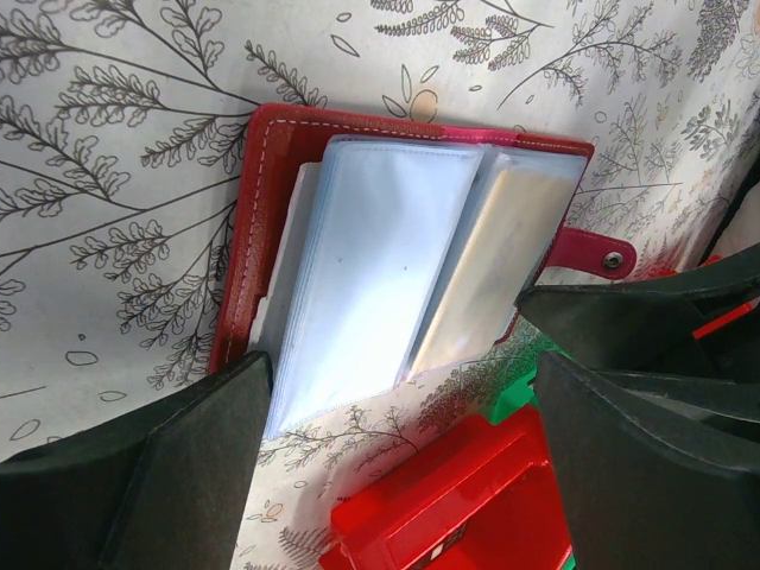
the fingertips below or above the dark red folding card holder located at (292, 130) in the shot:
Below
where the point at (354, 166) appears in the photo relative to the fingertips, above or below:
Above
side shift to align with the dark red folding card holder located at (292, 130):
Left: 1 in
